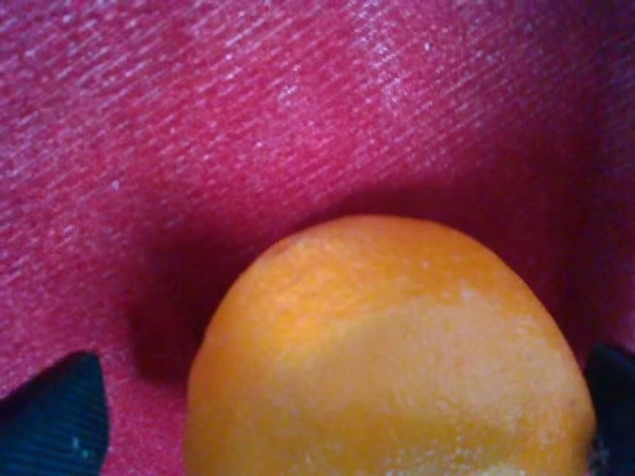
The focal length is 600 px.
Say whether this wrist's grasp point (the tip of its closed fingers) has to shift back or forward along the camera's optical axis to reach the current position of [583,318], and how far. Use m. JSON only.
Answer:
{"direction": "forward", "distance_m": 0.021}

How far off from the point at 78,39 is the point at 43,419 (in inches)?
2.55

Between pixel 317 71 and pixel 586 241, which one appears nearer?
pixel 317 71

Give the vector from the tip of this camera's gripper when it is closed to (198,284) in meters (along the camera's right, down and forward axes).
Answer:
(-0.030, -0.021, 0.007)

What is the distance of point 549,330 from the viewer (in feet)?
0.32

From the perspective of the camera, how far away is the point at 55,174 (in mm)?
117

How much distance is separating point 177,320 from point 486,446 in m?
0.07

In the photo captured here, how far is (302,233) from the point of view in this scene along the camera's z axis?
0.11 metres

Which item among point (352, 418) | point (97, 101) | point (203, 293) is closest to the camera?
point (352, 418)

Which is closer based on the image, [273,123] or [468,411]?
[468,411]

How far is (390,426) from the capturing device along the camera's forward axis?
8.5 centimetres

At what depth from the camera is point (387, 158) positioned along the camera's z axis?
12.2 cm

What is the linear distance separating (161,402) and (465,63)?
10.2cm

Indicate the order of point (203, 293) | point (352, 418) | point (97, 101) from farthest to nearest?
point (203, 293)
point (97, 101)
point (352, 418)

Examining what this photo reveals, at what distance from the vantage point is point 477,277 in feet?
0.32

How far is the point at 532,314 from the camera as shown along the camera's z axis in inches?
3.84

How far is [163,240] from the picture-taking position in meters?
0.12

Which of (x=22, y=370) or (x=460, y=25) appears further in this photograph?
(x=22, y=370)

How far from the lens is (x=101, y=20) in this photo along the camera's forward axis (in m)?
0.11

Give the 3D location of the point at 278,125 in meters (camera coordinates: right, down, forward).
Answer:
(-0.009, -0.023, 0.117)

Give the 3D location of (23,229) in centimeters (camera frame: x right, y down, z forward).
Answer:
(-6.0, -0.2, 12.1)

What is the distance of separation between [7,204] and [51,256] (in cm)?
1.3

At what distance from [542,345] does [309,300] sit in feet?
0.12

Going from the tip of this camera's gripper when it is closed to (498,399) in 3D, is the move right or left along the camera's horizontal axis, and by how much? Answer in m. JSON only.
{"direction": "right", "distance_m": 0.022}

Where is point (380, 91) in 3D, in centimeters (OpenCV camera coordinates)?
(1.1, -2.9, 11.6)

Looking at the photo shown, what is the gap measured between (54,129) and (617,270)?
0.405 feet

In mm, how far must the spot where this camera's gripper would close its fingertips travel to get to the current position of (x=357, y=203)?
38
